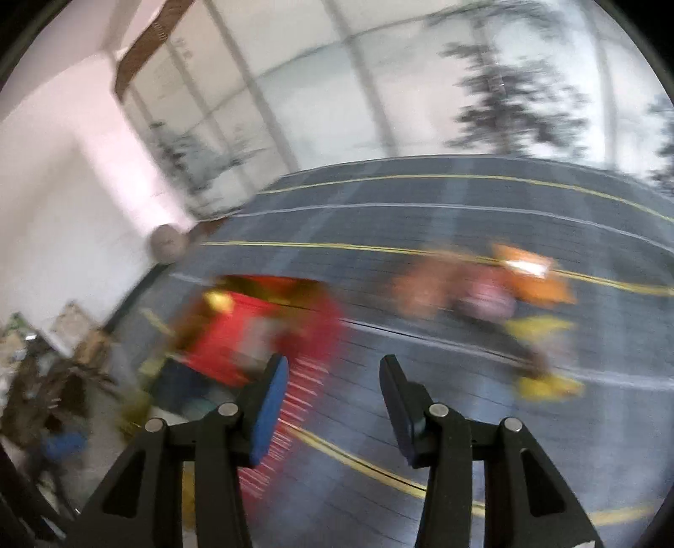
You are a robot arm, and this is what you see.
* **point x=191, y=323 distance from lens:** 278mm
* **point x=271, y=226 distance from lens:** 481mm
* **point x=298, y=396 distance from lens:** 205mm
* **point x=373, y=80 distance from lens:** 741mm
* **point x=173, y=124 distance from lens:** 1235mm
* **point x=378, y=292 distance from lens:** 259mm
